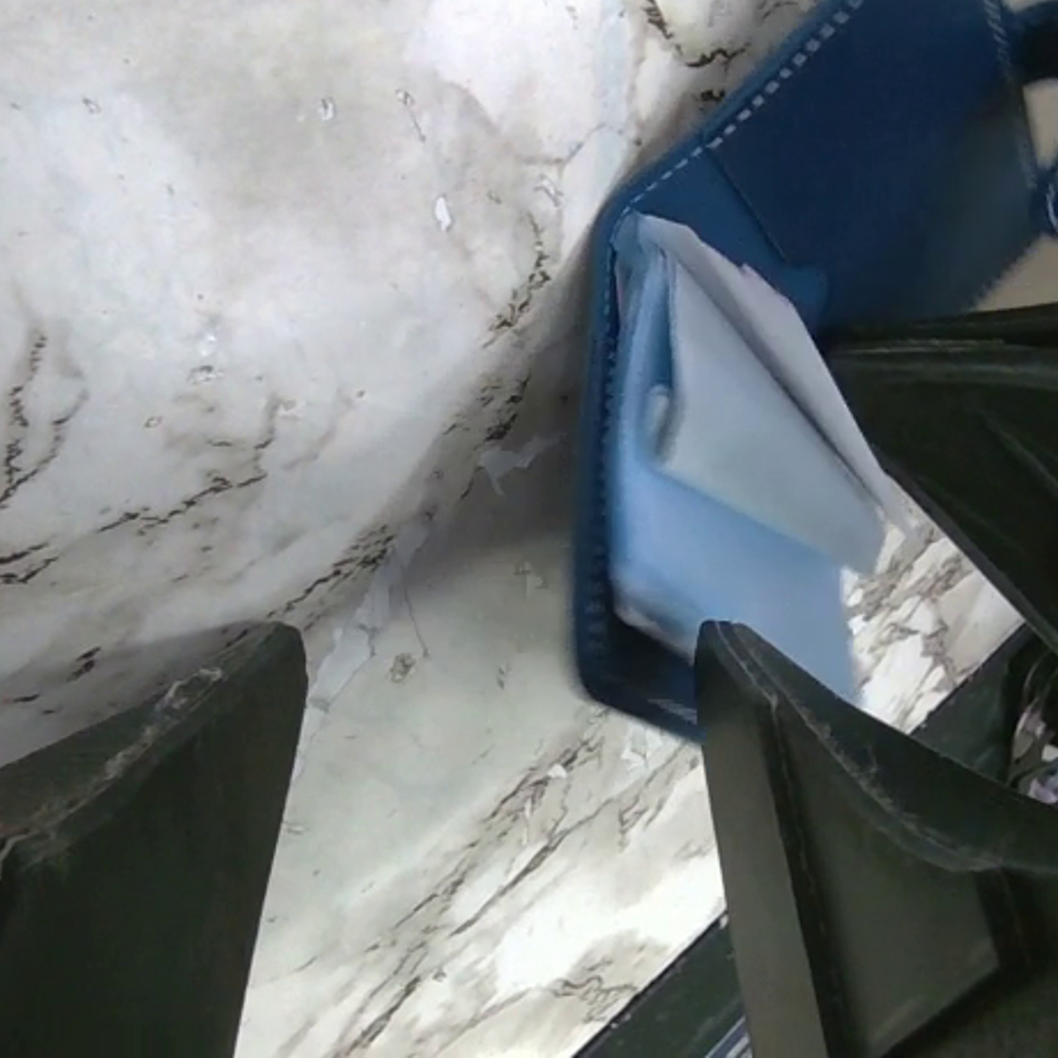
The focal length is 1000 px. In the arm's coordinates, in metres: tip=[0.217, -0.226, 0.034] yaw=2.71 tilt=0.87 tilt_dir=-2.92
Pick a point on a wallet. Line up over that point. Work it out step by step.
Wallet: at (861, 185)
Where the gripper would land: (405, 590)
Offset right in the picture ≈ 0.097 m
Offset up in the picture ≈ 0.061 m
Picture right, in the arm's axes = (cos(yaw), sin(yaw)) = (cos(2.71), sin(2.71)) = (-0.908, 0.418)
Picture up, in the arm's axes = (-sin(yaw), cos(yaw)) = (-0.418, -0.908)
Move = offset right × picture right + offset up × picture up = 0.097 × (-0.908, 0.418) + 0.061 × (-0.418, -0.908) = (-0.114, -0.015) m
New position = tip + move = (0.217, -0.226) + (-0.114, -0.015) = (0.103, -0.241) m
Distance to move = √((-0.114)² + (-0.015)²) = 0.115 m
Lined up to begin with (within 0.02 m)? 0.115 ≥ 0.02, so no
